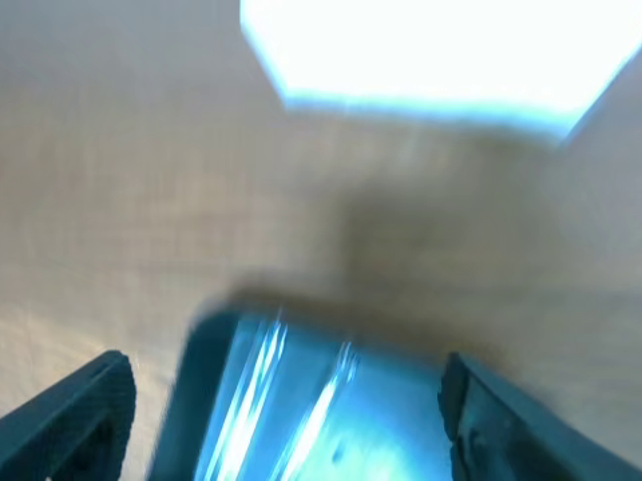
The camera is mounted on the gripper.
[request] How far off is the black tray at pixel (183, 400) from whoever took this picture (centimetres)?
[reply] About 24.7 centimetres
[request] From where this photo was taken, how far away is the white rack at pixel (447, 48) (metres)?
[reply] About 0.231 metres
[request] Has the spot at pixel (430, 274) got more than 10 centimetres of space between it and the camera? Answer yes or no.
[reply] Yes
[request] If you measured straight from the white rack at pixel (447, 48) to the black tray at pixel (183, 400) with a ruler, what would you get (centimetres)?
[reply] About 24.1 centimetres
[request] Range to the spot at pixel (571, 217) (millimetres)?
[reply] About 249 millimetres
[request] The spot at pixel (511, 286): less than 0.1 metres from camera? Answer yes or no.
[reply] No
